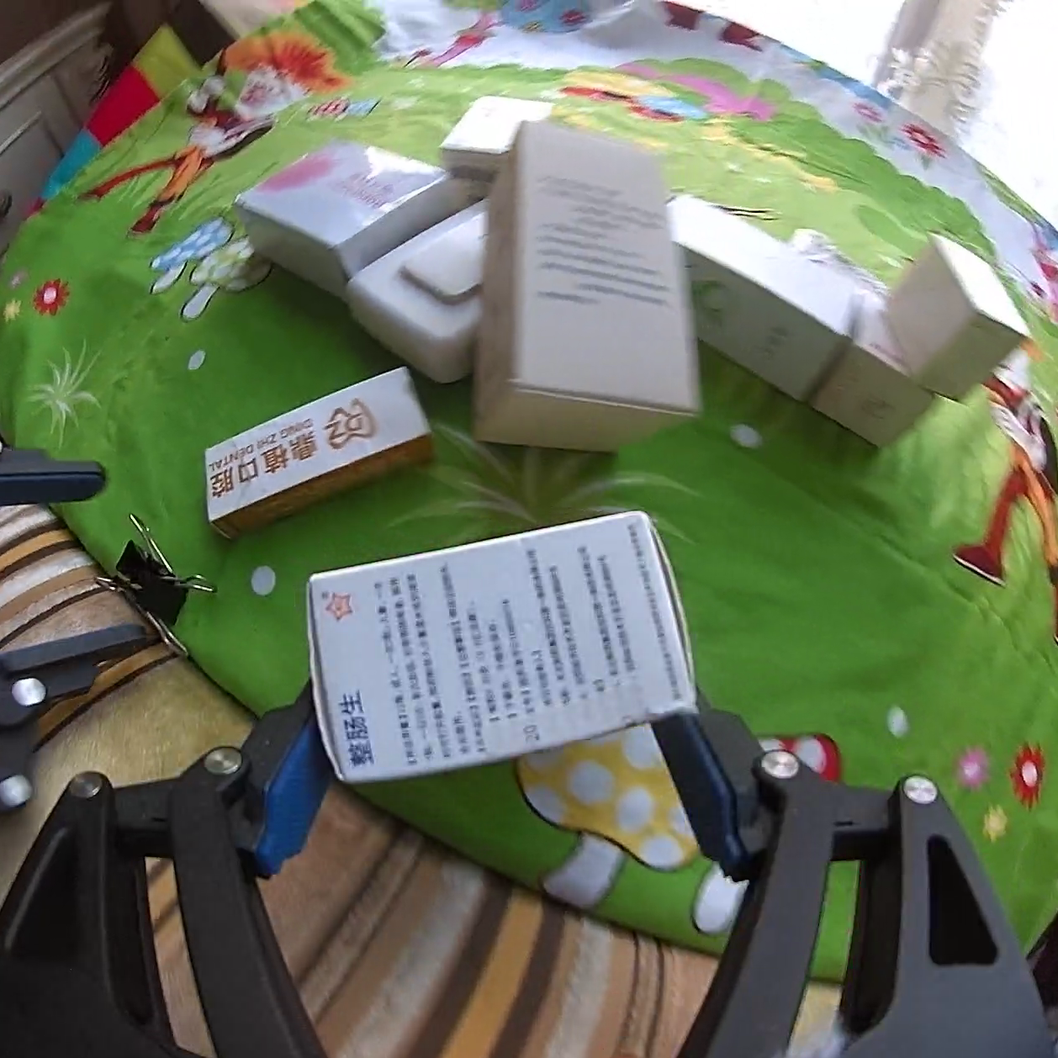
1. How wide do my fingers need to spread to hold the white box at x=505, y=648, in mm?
About 39 millimetres, judging by the image.
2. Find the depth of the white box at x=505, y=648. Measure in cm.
The camera is 8.7 centimetres from the white box at x=505, y=648.
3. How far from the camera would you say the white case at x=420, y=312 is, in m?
Looks like 0.169 metres.
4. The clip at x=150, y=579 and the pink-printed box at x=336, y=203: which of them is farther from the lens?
The pink-printed box is the more distant one.
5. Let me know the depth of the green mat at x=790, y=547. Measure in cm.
I'd estimate 15.9 centimetres.
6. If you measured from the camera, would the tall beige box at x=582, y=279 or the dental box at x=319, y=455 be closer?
Pretty sure it's the tall beige box.
